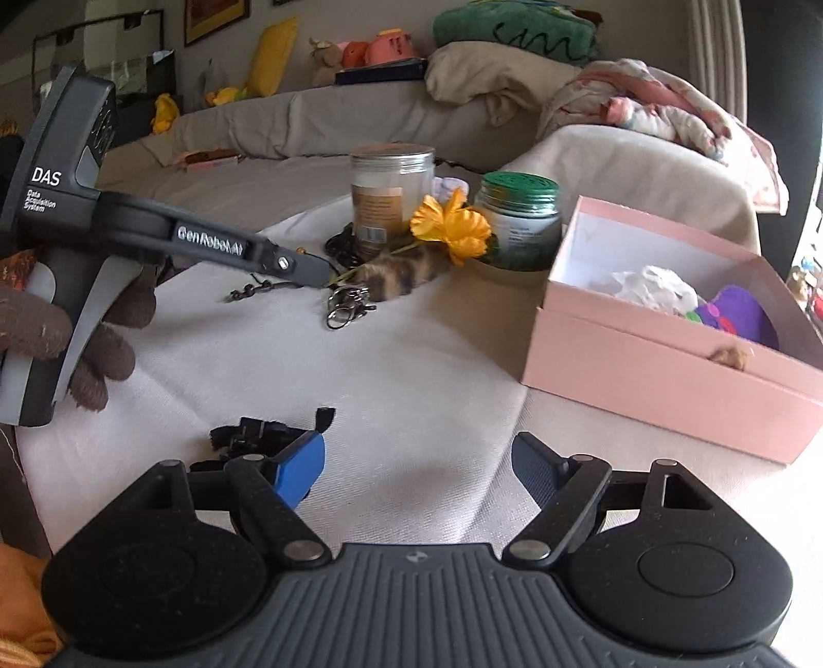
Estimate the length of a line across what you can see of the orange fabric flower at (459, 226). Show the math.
Actual size ~ 5.7 cm
Edges: (422, 202), (486, 245)
Size in pixels = sqrt((486 - 422)**2 + (245 - 202)**2) = 77 px
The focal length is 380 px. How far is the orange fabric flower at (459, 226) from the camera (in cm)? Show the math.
Distance = focal length * actual size / size in pixels = 380 * 5.7 / 77 = 28.1 cm
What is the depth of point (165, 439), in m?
0.177
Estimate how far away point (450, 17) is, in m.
0.790
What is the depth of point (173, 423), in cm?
18.6
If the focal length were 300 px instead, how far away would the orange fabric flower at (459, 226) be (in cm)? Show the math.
Distance = focal length * actual size / size in pixels = 300 * 5.7 / 77 = 22.2 cm
